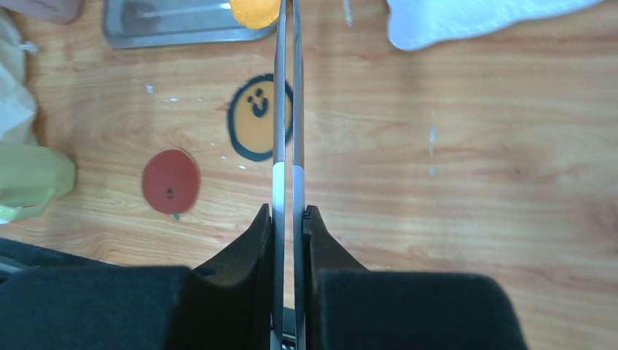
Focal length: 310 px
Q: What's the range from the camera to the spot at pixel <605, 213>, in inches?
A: 9.0
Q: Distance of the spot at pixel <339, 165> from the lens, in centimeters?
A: 29.9
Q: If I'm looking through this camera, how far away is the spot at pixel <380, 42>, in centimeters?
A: 28.9
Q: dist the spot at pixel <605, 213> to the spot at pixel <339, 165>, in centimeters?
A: 20.5
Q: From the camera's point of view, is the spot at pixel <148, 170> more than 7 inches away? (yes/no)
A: Yes.
